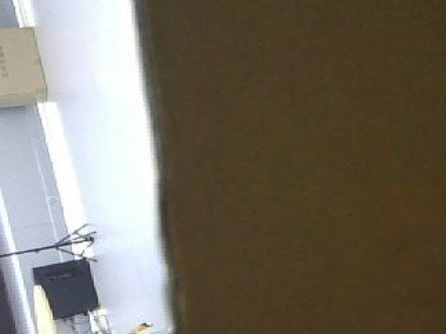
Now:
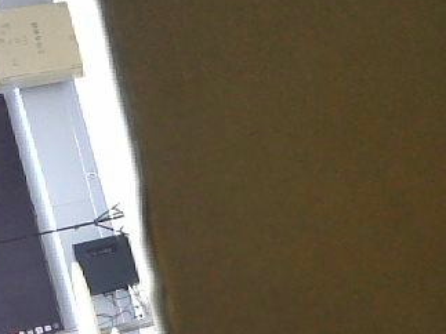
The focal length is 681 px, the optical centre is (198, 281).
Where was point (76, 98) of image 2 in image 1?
[39, 122]
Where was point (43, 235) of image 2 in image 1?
[2, 257]
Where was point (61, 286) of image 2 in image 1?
[19, 310]
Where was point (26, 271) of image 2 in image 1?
out of view
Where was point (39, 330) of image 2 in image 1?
out of view
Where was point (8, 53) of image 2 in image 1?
out of view
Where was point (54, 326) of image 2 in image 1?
out of view
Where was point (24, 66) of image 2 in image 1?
out of view
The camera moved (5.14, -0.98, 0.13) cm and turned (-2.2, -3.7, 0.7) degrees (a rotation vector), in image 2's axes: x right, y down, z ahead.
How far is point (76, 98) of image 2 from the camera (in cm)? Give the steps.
Match in image 1: (39, 122)
Lens distortion: small
Corrected for the turn = (39, 122) rotated by (2.2, 3.7, -0.7) degrees = (81, 98)
Parallax in x = 81 - 76 = 5 px, too small to triangulate
Depth ≈ 629.1 cm
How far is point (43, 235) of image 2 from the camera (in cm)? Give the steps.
Match in image 1: (2, 257)
Lens distortion: small
Corrected for the turn = (2, 257) rotated by (2.2, 3.7, -0.7) degrees = (48, 233)
Parallax in x = 48 - 43 = 5 px, too small to triangulate
Depth ≈ 603.6 cm
